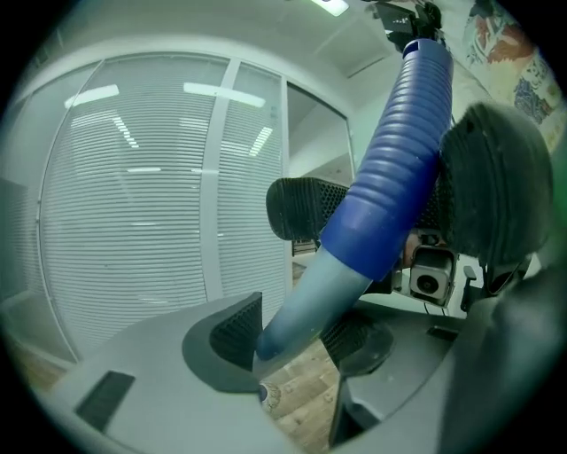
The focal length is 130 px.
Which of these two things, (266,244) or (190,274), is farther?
(266,244)

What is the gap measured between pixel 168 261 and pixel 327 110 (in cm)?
200.6

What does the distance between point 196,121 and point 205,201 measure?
19.80 inches

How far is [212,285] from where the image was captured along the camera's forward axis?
0.640 meters

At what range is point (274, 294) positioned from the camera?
839 millimetres

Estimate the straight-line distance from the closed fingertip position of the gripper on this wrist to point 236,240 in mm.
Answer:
679

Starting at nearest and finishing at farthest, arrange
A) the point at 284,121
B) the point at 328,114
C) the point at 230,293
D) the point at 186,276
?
the point at 186,276
the point at 230,293
the point at 284,121
the point at 328,114

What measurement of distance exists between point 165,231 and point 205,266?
0.271 metres

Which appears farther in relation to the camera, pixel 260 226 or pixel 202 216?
pixel 260 226

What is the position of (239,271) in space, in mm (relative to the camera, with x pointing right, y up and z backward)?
(-277, -260, -726)

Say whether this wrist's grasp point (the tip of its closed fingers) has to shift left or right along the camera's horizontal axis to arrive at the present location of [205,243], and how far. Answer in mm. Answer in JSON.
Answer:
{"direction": "left", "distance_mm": 439}

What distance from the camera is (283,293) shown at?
2.874 ft

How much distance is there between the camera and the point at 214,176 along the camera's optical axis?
0.653 meters

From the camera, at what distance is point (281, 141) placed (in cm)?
86.8

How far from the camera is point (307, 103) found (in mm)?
1138

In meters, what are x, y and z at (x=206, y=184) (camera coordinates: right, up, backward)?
(-0.431, 0.225, -0.633)

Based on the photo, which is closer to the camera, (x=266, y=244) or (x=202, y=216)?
(x=202, y=216)

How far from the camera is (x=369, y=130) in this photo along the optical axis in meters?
1.159

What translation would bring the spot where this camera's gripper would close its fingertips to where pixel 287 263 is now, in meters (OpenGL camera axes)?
(-0.009, -0.199, -0.782)

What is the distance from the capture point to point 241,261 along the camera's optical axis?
73.3 cm

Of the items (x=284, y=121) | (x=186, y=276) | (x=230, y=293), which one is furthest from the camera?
(x=284, y=121)

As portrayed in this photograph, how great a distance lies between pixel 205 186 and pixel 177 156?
235 mm

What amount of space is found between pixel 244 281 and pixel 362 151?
1712 mm

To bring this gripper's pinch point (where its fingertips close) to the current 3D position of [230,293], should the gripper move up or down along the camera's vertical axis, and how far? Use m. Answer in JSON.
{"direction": "down", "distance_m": 0.334}

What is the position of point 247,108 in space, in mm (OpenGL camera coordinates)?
(-279, 827, -731)

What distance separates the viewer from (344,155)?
155.8 cm

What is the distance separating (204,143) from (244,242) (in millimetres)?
622
